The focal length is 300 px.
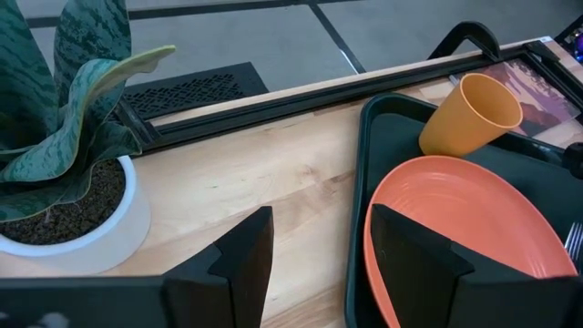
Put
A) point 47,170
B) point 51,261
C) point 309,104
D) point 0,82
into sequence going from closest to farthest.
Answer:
point 47,170
point 0,82
point 51,261
point 309,104

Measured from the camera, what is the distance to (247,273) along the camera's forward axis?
0.227 ft

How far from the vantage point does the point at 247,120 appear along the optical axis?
0.349 metres

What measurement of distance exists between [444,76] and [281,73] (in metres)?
1.191

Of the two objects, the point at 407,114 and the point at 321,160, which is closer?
the point at 321,160

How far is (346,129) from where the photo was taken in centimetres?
39.2

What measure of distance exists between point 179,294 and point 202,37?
5.821 ft

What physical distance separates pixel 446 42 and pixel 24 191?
2.216 ft

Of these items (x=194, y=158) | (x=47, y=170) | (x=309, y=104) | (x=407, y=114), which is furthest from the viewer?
(x=407, y=114)

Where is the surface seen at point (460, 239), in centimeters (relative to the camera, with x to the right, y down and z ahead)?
(19.6, 8.4, 34.5)

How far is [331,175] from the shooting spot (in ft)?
1.153

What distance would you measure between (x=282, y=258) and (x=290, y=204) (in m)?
0.058

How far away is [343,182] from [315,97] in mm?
121

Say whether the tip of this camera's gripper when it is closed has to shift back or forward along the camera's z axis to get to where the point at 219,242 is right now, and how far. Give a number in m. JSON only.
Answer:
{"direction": "back", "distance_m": 0.035}

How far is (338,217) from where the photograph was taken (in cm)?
32.8

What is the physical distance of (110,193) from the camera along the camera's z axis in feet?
0.697

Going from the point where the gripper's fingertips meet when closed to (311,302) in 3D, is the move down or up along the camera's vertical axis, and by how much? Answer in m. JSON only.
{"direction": "down", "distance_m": 0.109}

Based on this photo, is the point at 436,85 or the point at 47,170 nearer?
the point at 47,170

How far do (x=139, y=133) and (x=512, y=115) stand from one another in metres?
0.404

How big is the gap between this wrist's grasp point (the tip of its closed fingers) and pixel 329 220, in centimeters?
21.9

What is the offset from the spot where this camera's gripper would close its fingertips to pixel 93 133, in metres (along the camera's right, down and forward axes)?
(-0.120, -0.038, 0.051)

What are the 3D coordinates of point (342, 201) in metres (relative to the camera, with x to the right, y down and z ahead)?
(0.055, 0.039, 0.338)

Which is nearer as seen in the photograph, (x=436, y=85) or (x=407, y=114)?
(x=407, y=114)

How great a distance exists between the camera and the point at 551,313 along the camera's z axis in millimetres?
39

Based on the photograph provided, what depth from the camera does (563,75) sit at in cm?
58.2

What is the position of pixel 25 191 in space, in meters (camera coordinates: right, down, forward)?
(-0.135, 0.012, 0.147)

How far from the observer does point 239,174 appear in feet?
1.062
